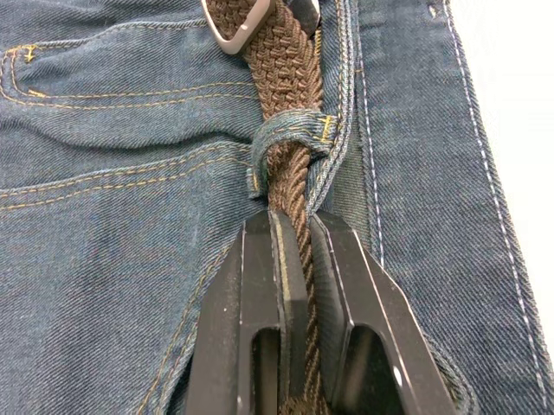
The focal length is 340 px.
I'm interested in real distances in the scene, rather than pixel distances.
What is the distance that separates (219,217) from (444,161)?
0.067 metres

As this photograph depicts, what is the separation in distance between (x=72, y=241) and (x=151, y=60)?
0.070m

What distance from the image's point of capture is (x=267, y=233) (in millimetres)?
74

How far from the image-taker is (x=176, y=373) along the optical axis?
3.25 inches

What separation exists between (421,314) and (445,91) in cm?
6.6

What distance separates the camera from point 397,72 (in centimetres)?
11.0

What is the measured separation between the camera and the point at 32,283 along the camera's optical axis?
4.13 inches

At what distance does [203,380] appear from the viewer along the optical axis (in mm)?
53

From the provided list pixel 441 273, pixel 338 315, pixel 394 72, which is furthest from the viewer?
pixel 394 72

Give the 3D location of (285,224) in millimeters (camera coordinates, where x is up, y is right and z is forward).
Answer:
(-4, 2, 78)

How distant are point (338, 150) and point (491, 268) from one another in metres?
0.048

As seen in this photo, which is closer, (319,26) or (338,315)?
(338,315)

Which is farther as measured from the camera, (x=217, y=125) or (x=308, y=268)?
(x=217, y=125)

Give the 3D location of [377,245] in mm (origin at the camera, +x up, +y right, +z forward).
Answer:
(-11, 28, 95)

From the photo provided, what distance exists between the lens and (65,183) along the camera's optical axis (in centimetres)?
11.5

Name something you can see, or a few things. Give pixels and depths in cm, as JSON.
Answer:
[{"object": "braided belt", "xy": [279, 78], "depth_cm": 10.3}, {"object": "buckle", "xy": [238, 25], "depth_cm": 10.6}]

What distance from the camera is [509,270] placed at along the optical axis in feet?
0.267

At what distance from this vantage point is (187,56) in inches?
4.92
